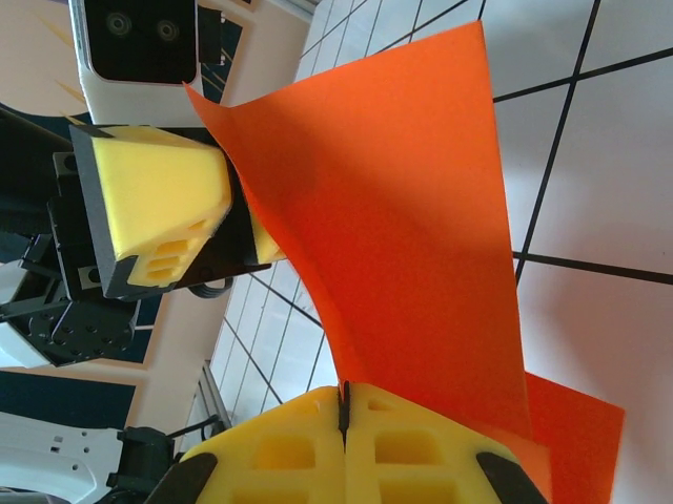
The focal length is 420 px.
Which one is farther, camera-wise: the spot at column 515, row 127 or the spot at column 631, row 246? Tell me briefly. The spot at column 515, row 127 sits farther back.
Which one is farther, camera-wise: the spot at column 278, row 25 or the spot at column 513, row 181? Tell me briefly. The spot at column 278, row 25 sits farther back.
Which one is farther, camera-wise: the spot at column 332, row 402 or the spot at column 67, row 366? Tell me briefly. The spot at column 67, row 366 sits farther back.
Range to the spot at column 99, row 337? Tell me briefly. The depth is 27.3 cm.
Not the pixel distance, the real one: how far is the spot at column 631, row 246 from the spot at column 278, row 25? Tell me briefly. Roughly 78.7 cm.
